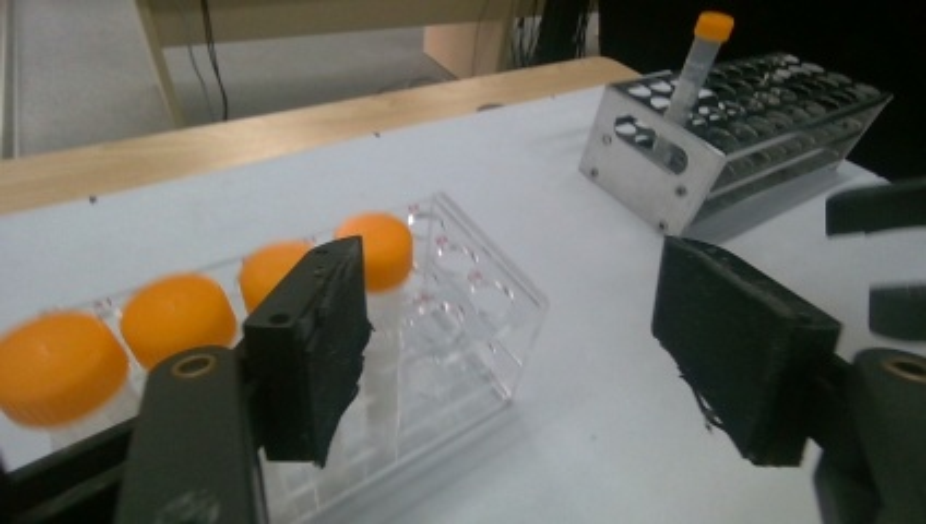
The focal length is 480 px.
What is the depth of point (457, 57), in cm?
212.5
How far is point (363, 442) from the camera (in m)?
0.187
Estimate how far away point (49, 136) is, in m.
1.479
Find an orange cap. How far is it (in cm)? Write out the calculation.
Location: (62, 354)
Edges: (64, 313), (64, 422)
Size in the image = 422 − 313 = 109 px
Real size ≈ 2.1 cm
Depth = focal length × real size ÷ size in the image = 480 × 2.1 ÷ 109 = 9.2 cm
